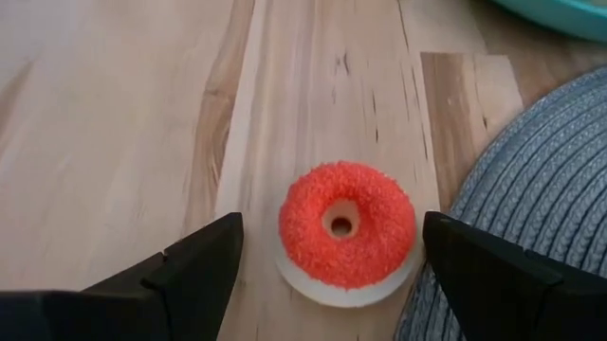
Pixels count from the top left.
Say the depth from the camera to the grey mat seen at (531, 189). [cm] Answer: 12.6 centimetres
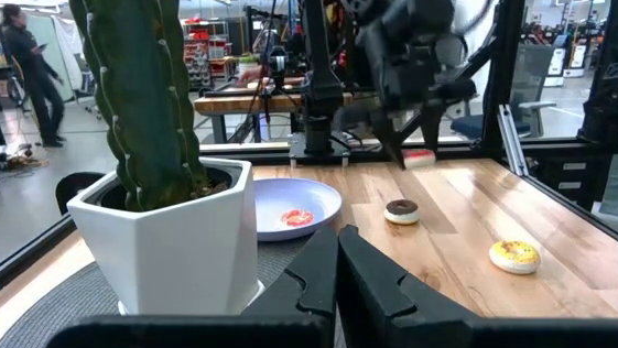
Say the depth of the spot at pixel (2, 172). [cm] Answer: 300.5 centimetres
